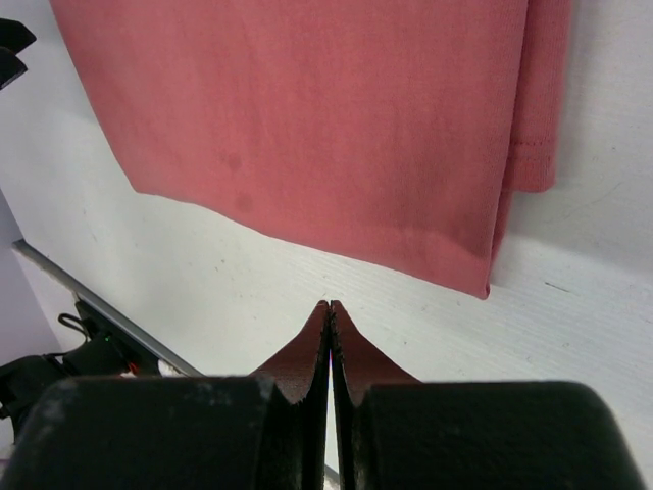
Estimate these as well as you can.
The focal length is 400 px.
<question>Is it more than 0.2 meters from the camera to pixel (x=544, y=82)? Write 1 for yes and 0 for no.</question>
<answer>0</answer>
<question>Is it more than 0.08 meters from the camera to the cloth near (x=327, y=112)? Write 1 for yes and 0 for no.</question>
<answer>1</answer>
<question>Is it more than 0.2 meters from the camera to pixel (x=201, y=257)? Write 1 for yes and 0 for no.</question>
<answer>1</answer>
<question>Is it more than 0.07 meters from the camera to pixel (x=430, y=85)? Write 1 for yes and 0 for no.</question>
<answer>1</answer>
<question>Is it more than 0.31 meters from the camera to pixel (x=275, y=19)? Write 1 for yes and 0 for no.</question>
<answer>0</answer>
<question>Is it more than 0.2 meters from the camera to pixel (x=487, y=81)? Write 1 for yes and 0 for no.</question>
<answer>0</answer>
